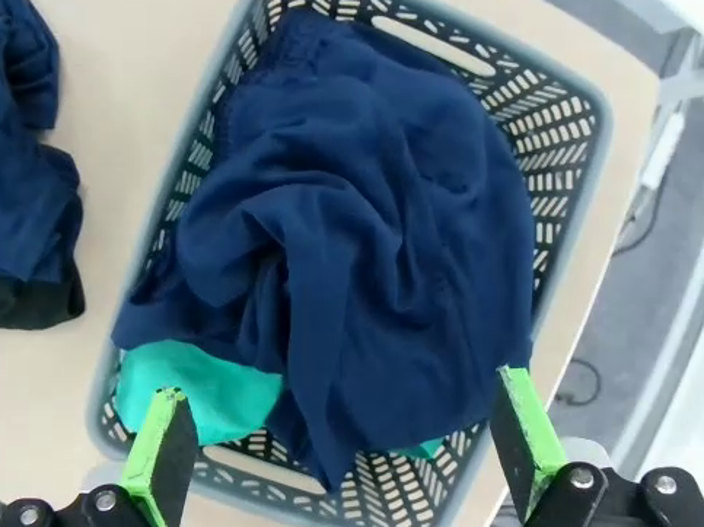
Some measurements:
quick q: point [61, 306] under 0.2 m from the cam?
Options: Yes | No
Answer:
No
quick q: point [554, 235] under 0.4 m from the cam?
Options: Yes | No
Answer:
Yes
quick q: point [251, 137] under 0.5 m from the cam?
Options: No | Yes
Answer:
Yes
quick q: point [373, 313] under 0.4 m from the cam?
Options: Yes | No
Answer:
Yes
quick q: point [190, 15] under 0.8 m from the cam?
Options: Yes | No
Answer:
Yes
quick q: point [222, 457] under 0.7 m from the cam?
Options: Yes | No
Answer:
Yes
